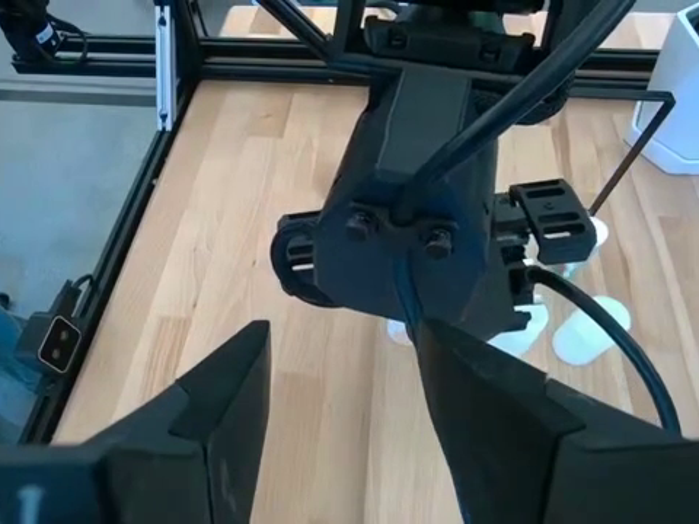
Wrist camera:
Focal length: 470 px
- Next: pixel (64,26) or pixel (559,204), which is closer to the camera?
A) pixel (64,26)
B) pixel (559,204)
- B)
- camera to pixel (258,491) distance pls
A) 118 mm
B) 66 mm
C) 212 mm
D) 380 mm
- D)
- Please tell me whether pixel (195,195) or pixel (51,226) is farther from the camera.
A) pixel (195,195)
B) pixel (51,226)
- B)
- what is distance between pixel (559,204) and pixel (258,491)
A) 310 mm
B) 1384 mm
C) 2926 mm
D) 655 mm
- A)
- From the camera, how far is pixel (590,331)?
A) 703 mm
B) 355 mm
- B)
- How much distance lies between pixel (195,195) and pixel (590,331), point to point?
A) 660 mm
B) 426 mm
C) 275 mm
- B)
